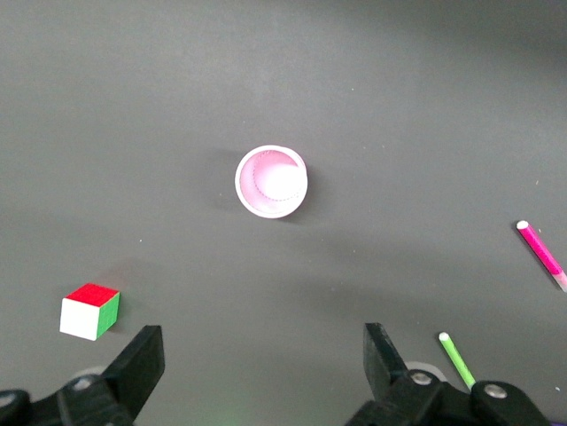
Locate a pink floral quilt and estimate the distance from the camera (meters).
No pink floral quilt visible.
